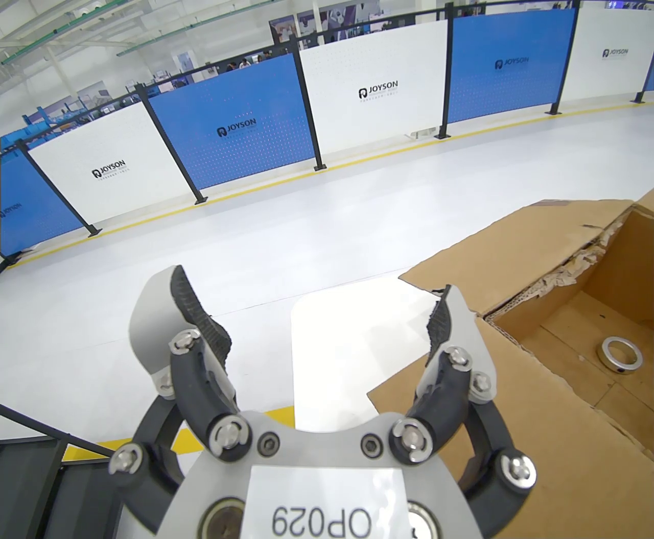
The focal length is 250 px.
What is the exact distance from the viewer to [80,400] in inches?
44.57

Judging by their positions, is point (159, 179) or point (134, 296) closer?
point (134, 296)

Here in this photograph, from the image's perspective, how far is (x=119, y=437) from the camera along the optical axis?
3.172ft

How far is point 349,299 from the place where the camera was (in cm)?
53.8

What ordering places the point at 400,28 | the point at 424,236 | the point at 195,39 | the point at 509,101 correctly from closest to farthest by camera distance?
1. the point at 424,236
2. the point at 400,28
3. the point at 509,101
4. the point at 195,39

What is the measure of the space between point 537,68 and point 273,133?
296.3 cm

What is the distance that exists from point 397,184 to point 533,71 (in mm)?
2180

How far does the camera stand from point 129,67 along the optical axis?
4.247m

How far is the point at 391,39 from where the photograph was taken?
6.810 feet

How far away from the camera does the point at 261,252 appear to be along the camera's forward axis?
5.818 ft

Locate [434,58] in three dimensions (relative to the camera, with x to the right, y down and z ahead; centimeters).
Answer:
(113.2, -207.0, 221.2)

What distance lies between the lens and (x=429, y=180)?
6.792ft

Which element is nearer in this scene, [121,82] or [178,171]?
[178,171]

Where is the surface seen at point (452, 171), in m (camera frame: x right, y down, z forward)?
(1.194, -0.903, 2.105)

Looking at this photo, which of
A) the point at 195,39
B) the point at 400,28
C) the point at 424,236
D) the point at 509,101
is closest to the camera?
the point at 424,236

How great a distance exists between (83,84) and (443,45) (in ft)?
20.688

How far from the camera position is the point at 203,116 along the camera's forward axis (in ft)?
7.420

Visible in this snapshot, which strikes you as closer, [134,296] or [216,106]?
[134,296]

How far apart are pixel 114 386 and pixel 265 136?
2394 mm

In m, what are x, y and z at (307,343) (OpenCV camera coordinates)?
(-0.017, 0.132, 0.472)

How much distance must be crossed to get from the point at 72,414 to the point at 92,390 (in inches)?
5.11

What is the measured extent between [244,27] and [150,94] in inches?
142.76

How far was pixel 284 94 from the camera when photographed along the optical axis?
7.358 ft
